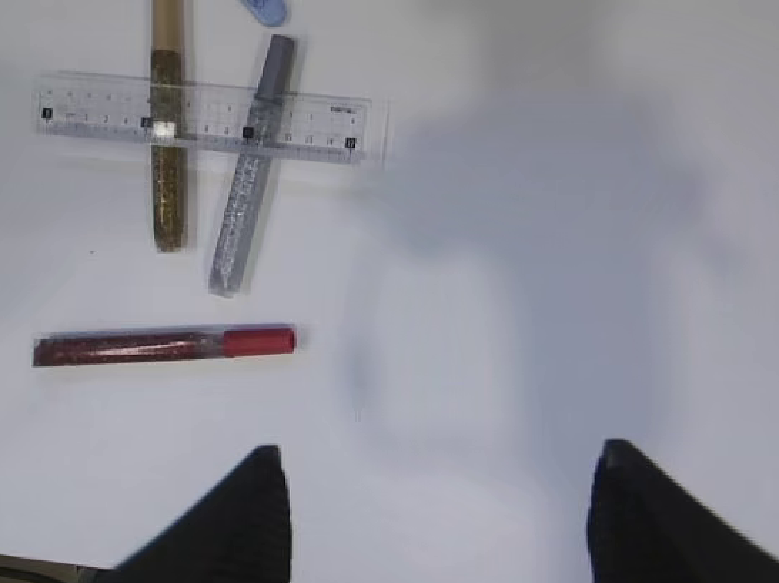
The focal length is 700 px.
[request] From the camera's view, is it false that the red glue is to the left of the gripper?
[reply] No
[request] After exchanging the two side halves of this picture, would the left half contain the red glue?
[reply] No
